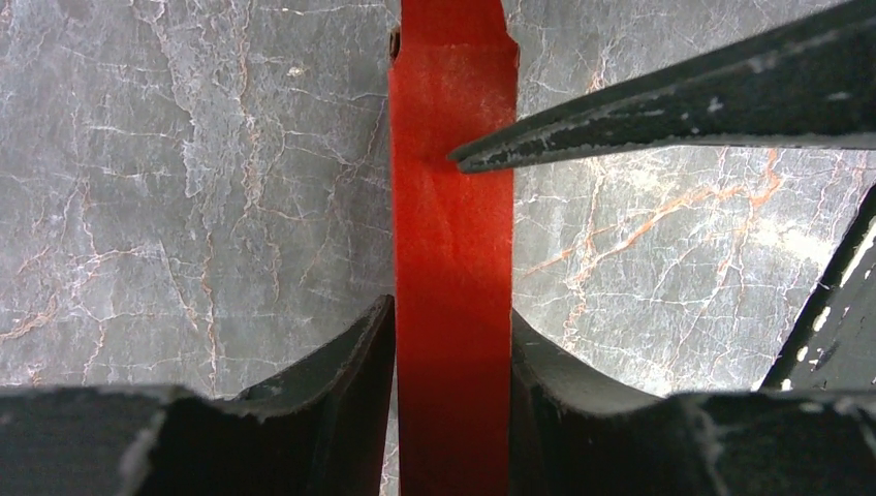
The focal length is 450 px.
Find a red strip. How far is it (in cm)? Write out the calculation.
Position in the image: (455, 67)
Endpoints: (395, 248), (510, 248)
Size in the image = 510 − 395 = 115 px
Real size ≈ 2.3 cm
Distance from the camera = focal length × real size / size in the image = 450 × 2.3 / 115 = 9.0 cm
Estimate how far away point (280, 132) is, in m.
0.16
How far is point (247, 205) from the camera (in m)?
0.17
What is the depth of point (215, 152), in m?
0.16
